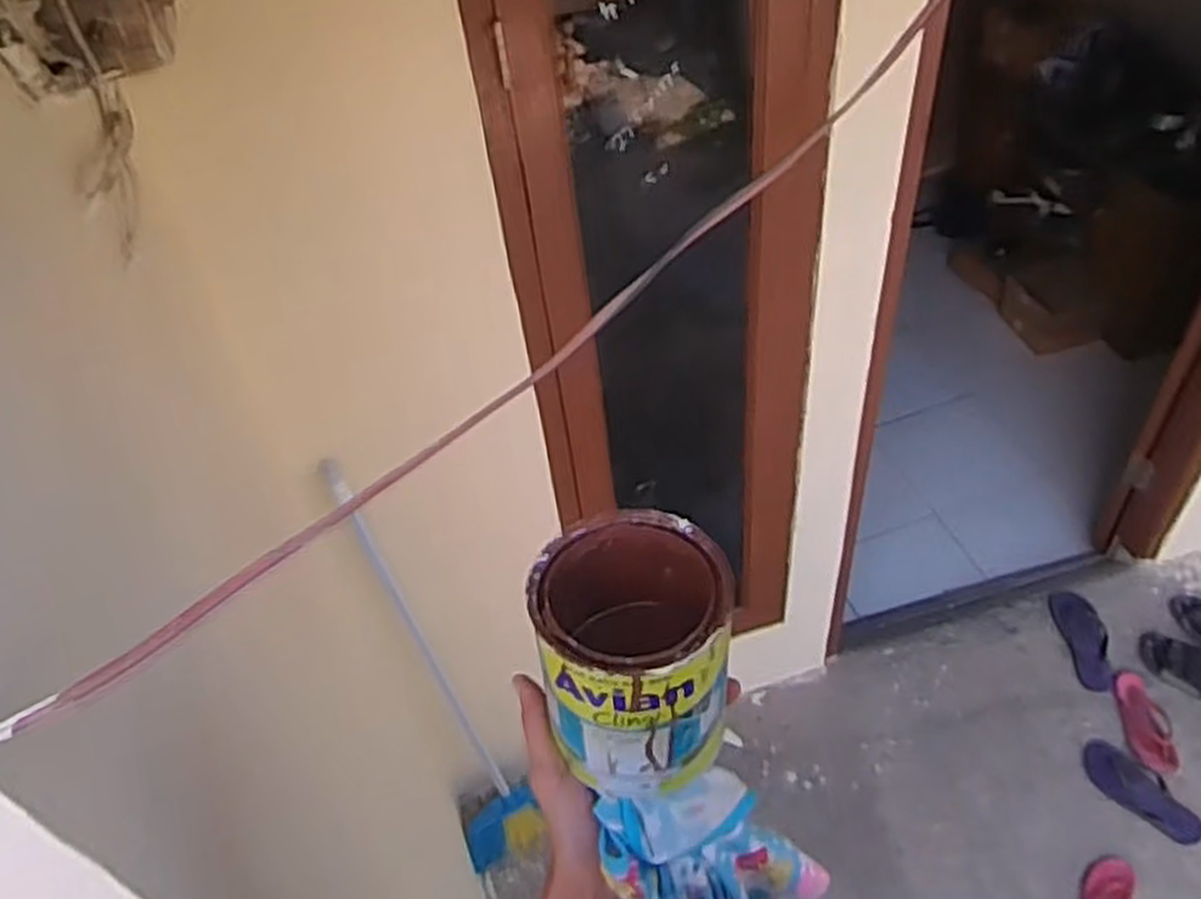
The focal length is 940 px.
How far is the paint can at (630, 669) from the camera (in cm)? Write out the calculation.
Edge pixels: (630, 510), (630, 794)
Physical size ~ 15.5 cm
Size in pixels = 794 - 510 = 284 px
Distance from the camera = focal length * physical size / size in pixels = 940 * 15.5 / 284 = 51.3 cm
